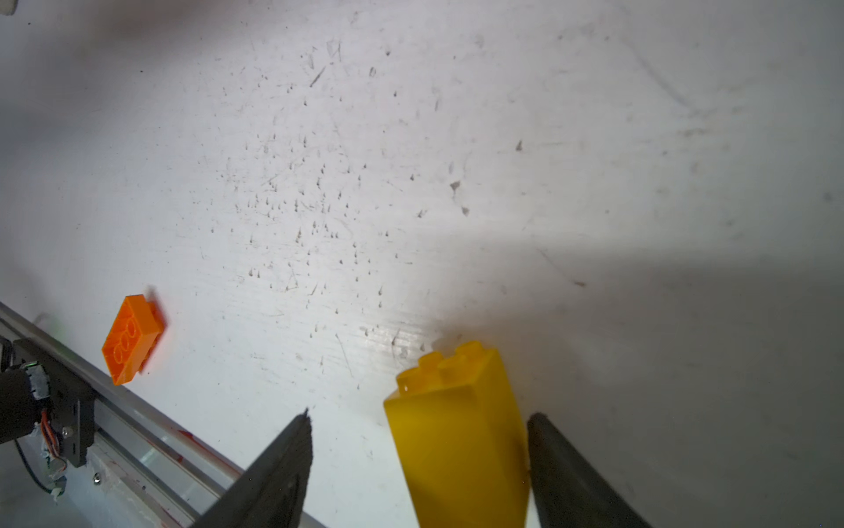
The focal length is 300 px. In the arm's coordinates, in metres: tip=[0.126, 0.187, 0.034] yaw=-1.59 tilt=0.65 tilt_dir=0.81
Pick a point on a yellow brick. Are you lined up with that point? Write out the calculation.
Yellow brick: pixel (456, 434)
Going straight down, the gripper lands at: (417, 429)
Offset right in the image ~ 0.015 m
Offset up in the image ~ 0.006 m
Image right, in the arm's axes = (cos(yaw), sin(yaw)) = (cos(-1.59), sin(-1.59)) = (-0.019, -1.000)
Image up, in the arm's axes = (-sin(yaw), cos(yaw)) = (1.000, -0.019)
Move = offset right * image right + offset up * image up = 0.015 * (-0.019, -1.000) + 0.006 * (1.000, -0.019) = (0.006, -0.015) m
Goal = tip + move = (0.126, 0.187) + (0.006, -0.015) = (0.132, 0.172) m
Distance to move = sqrt(0.006**2 + (-0.015)**2) = 0.016 m
Lined up (within 0.02 m)? 0.016 < 0.02, so yes
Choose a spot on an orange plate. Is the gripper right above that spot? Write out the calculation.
Orange plate: pixel (132, 338)
Going straight down, the gripper lands at: (417, 429)
Offset right in the image ~ -0.228 m
Offset up in the image ~ -0.005 m (measured in the arm's xy plane; from this camera angle, the point appears above the landing spot)
Image right, in the arm's axes = (cos(yaw), sin(yaw)) = (cos(-1.59), sin(-1.59)) = (-0.019, -1.000)
Image up, in the arm's axes = (-sin(yaw), cos(yaw)) = (1.000, -0.019)
Move = offset right * image right + offset up * image up = -0.228 * (-0.019, -1.000) + (-0.005) * (1.000, -0.019) = (-0.001, 0.228) m
Goal = tip + move = (0.126, 0.187) + (-0.001, 0.228) = (0.125, 0.415) m
Distance to move = sqrt((-0.001)**2 + 0.228**2) = 0.228 m
Lined up (within 0.02 m)? 0.228 >= 0.02, so no
